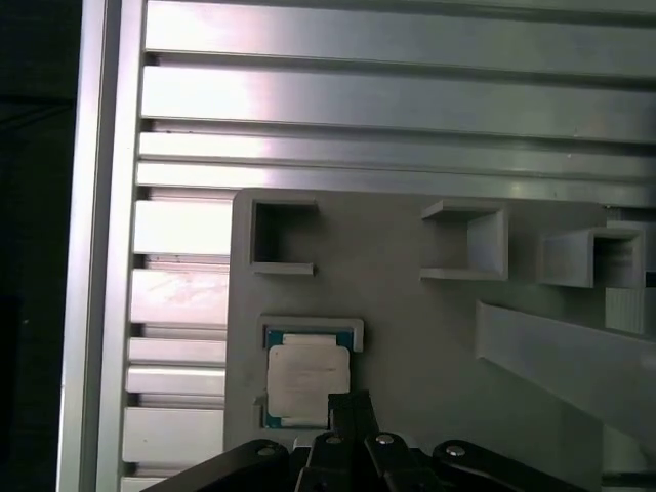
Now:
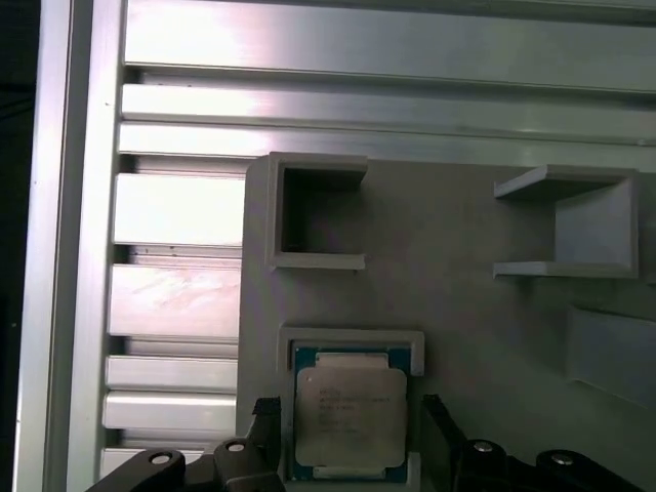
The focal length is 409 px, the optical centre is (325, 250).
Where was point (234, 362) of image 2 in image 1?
[223, 343]
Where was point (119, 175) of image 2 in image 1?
[137, 202]
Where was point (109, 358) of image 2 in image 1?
[130, 339]
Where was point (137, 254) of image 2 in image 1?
[151, 261]
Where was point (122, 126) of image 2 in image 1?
[139, 164]
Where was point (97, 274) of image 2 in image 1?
[121, 277]
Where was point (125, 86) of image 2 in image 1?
[142, 133]
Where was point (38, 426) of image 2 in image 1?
[78, 391]
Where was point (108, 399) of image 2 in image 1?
[129, 370]
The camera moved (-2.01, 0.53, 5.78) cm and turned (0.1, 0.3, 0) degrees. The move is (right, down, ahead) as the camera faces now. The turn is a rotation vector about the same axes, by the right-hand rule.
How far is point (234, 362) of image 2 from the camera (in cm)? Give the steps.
Same point in image 1: (223, 343)
Lens distortion: small
Corrected for the turn = (223, 343) rotated by (-0.1, -0.3, 0) degrees = (221, 344)
Shift in y = 344 - 362 = -18 px
Pixels from centre = 344 - 250 = 94 px
Depth = (focal length * move down - pixels from centre * move ahead) / shift = (409 * 0.53 - 94 * 5.78) / (-18) = (216.77 - 543.32) / (-18) = -326.55 / (-18) = 18.1 cm
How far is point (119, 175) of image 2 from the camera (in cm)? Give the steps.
Same point in image 1: (137, 202)
Lens distortion: small
Corrected for the turn = (137, 202) rotated by (-0.1, -0.3, 0) degrees = (134, 203)
Shift in y = 203 - 175 = 28 px
Pixels from centre = 203 - 250 = -47 px
Depth = (focal length * move down - pixels from centre * move ahead) / shift = (409 * 0.53 - (-47) * 5.78) / 28 = (216.77 - (-271.66)) / 28 = 488.43 / 28 = 17.4 cm
